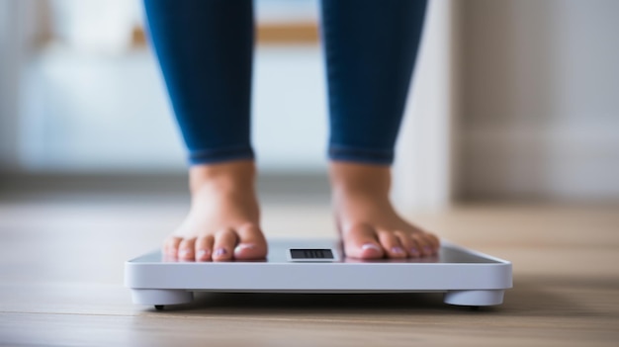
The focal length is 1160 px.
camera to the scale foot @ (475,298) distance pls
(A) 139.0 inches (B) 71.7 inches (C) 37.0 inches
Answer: C
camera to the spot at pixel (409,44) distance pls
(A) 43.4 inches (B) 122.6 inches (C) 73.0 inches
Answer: A
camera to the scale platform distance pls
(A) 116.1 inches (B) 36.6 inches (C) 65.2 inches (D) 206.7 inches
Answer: B
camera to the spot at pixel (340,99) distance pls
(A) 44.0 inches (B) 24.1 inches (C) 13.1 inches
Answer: A
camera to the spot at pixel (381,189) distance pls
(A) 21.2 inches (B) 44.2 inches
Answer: B
